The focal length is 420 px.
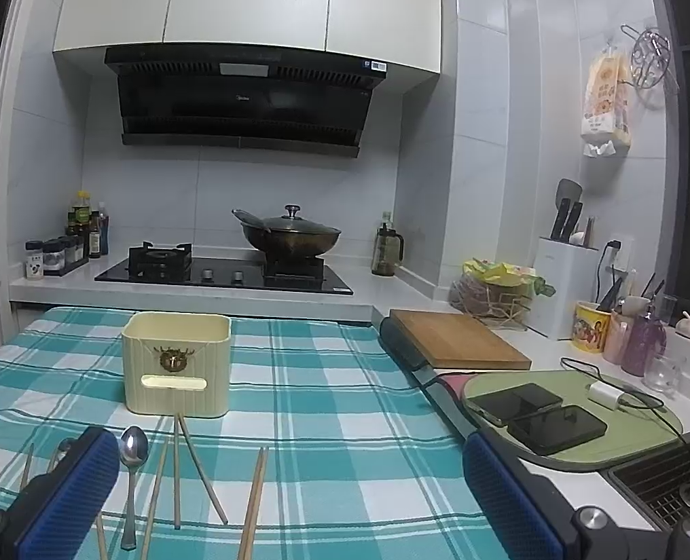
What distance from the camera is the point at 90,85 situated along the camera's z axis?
1.287m

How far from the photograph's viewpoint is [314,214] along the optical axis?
1.604 m

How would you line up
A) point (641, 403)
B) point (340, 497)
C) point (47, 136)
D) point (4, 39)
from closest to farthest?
point (340, 497) → point (641, 403) → point (4, 39) → point (47, 136)

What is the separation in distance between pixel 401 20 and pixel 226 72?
1.955 feet

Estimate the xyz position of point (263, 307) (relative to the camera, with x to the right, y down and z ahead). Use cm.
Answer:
(-20.6, 6.8, 104.0)

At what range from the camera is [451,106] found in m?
1.158

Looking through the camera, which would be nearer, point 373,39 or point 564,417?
point 564,417

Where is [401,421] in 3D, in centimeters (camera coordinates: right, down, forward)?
(9.4, 22.3, 63.6)

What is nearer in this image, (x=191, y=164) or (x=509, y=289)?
(x=509, y=289)

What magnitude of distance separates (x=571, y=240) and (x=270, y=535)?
977mm

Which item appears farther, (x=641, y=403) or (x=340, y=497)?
(x=641, y=403)

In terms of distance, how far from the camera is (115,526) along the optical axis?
0.320 meters

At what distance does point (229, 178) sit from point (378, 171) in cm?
58.2

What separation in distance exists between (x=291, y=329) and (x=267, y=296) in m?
0.121

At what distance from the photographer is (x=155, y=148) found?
1.415 metres

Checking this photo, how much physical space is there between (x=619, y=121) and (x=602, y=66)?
19.1 cm

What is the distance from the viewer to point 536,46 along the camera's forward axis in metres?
0.992

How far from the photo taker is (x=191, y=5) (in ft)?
3.306

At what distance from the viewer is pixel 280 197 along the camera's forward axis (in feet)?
5.130

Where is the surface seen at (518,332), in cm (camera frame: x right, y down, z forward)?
(45.7, 12.9, 102.1)

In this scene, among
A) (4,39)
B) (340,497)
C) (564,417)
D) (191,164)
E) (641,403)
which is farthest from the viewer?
(191,164)

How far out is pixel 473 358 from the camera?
2.368ft

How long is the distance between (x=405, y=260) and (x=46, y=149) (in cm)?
129.7
